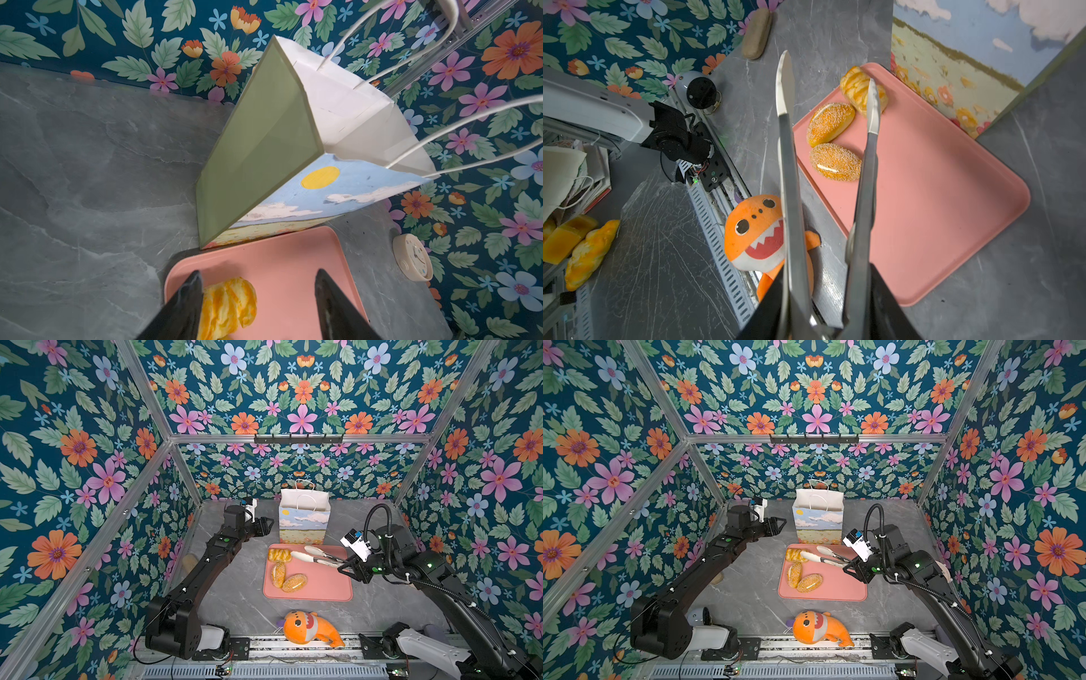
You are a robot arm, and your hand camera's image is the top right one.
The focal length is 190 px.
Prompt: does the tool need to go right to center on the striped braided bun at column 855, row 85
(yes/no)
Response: yes

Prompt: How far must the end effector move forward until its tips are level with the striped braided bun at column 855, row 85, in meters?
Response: About 0.350 m, forward only.

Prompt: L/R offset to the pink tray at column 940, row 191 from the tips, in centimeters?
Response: It comes to 19.5 cm to the right.

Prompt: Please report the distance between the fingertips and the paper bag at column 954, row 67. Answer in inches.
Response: About 11.6 in from the paper bag at column 954, row 67.

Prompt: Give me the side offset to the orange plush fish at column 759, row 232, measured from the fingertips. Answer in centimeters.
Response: My estimate is 10.3 cm to the left.

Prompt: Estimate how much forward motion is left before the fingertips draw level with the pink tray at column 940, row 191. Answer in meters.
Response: 0.208 m forward.

